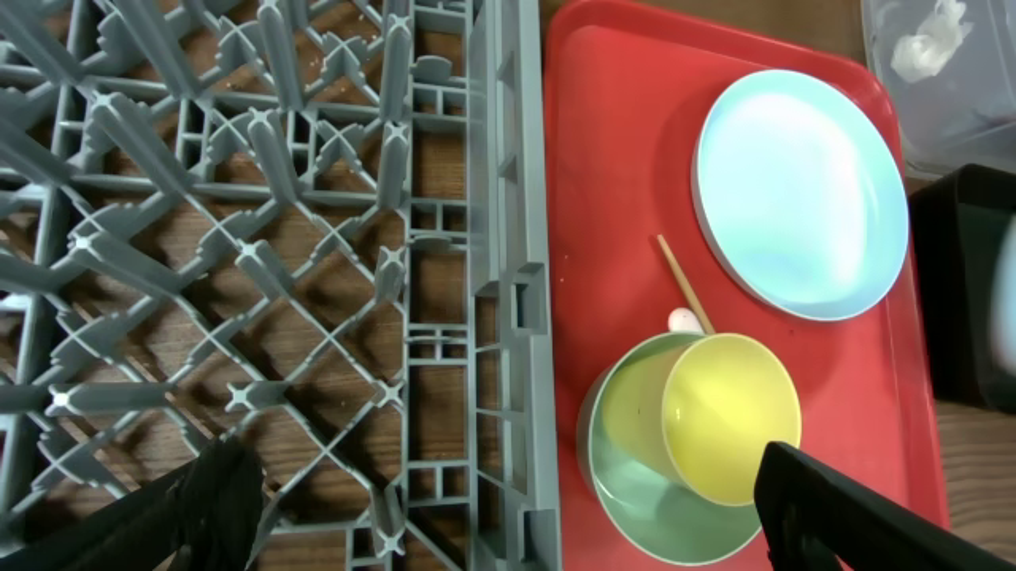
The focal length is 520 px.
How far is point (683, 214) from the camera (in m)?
0.350
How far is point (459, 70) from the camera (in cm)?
32.2
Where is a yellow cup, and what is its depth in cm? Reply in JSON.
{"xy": [700, 402], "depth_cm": 24.9}
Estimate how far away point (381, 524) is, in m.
0.239
